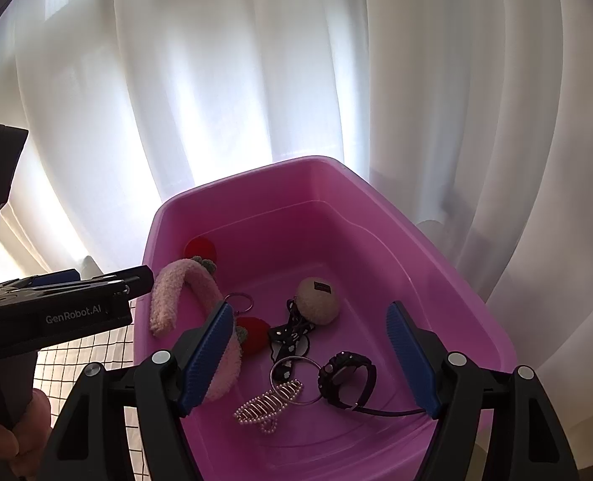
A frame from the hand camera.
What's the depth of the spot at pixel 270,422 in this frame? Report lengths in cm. 26.1 cm
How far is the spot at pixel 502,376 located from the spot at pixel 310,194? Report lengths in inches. 13.9 in
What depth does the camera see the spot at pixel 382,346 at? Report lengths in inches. 12.7 in
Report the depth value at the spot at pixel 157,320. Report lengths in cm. 16.5 cm
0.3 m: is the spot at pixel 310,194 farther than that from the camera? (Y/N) Y
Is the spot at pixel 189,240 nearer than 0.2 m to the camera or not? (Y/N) N
